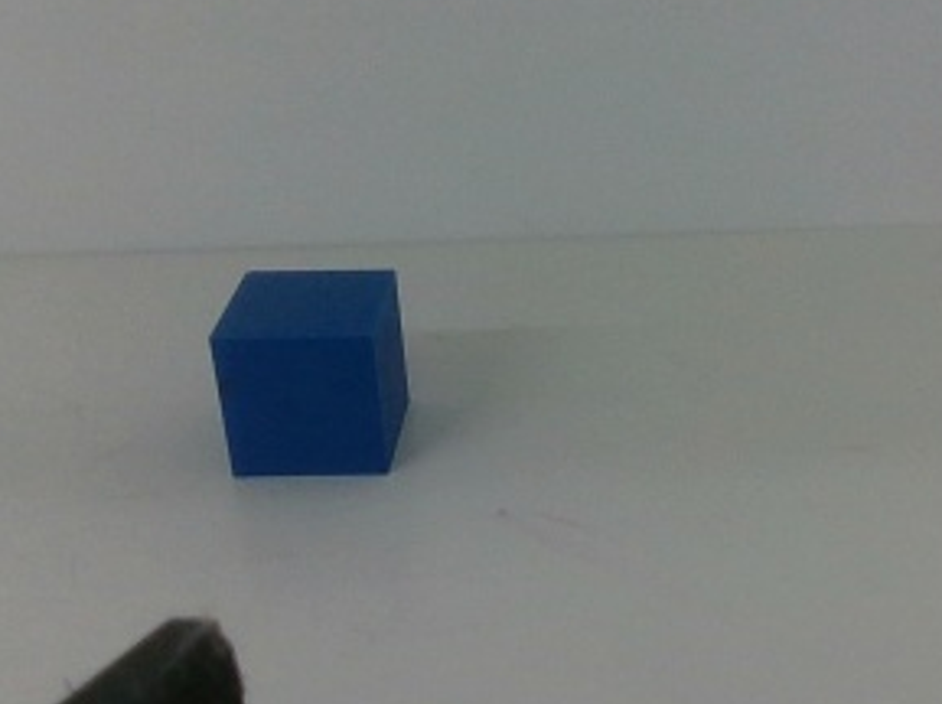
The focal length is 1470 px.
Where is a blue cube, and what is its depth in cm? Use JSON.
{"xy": [311, 376], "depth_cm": 45.8}
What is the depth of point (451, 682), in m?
0.378
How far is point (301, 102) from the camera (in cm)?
63.1
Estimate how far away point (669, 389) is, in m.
0.523
